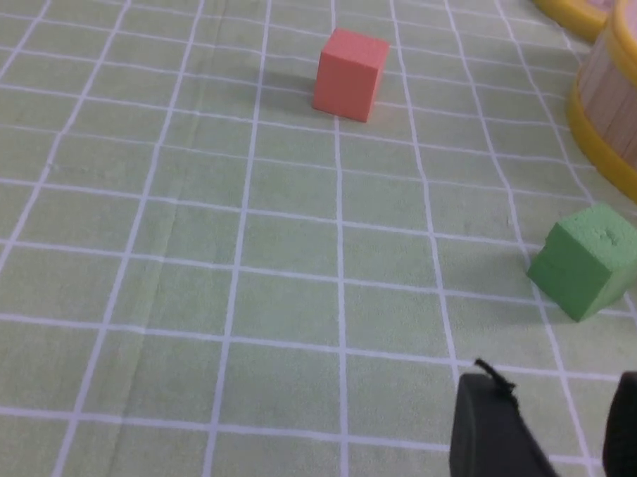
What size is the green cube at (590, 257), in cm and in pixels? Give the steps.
True span: about 5.0 cm
Opposite edges: (554, 301), (623, 218)
Span in the image = sqrt((623 - 554)^2 + (301 - 218)^2) = 108 px
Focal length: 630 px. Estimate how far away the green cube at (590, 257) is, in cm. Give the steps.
Distance from the camera = focal length * true span / span in the image = 630 * 5.0 / 108 = 29.2 cm
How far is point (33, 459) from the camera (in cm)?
21.2
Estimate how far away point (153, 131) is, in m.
0.348
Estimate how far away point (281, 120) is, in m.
0.375
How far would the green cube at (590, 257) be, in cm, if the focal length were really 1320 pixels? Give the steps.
Distance from the camera = focal length * true span / span in the image = 1320 * 5.0 / 108 = 61.1 cm
